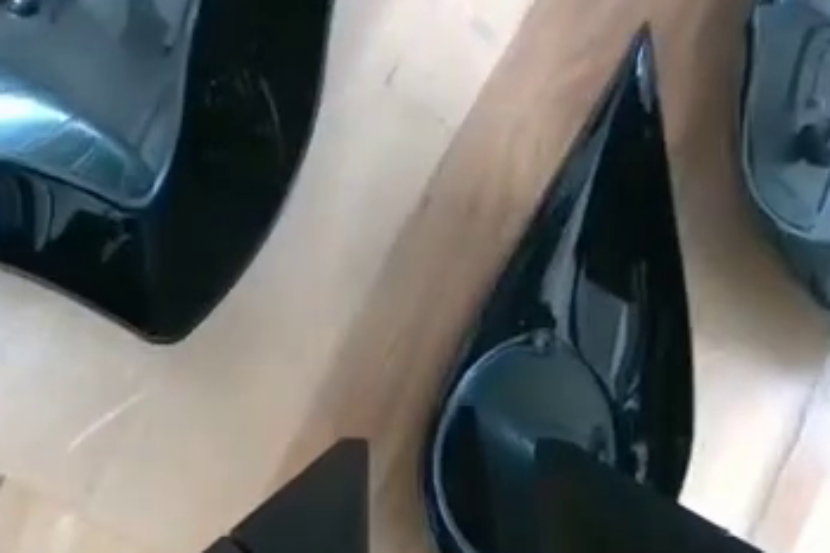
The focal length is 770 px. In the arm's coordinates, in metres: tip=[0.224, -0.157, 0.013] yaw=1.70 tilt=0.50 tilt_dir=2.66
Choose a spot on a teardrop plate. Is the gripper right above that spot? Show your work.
Teardrop plate: at (586, 361)
Where the gripper would land: (416, 466)
Error right in the image ≈ 0.029 m
Error up in the image ≈ 0.017 m
Image right, in the arm's axes = (cos(yaw), sin(yaw)) = (cos(1.70), sin(1.70)) = (-0.129, 0.992)
Image up, in the arm's axes = (-sin(yaw), cos(yaw)) = (-0.992, -0.129)
Move = error right × image right + error up × image up = 0.029 × (-0.129, 0.992) + 0.017 × (-0.992, -0.129) = (-0.021, 0.027) m
Goal = tip + move = (0.224, -0.157) + (-0.021, 0.027) = (0.203, -0.130) m
Distance to move = √((-0.021)² + 0.027²) = 0.034 m
Lined up (within 0.02 m)? 0.034 ≥ 0.02, so no
